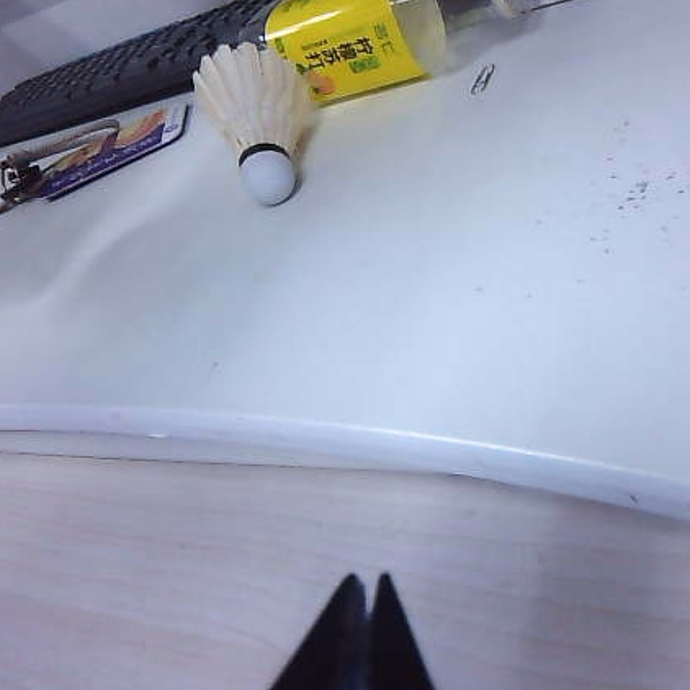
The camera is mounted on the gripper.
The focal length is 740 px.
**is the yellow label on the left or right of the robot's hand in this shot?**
left

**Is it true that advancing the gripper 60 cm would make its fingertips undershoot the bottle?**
no

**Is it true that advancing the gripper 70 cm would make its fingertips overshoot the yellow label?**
yes

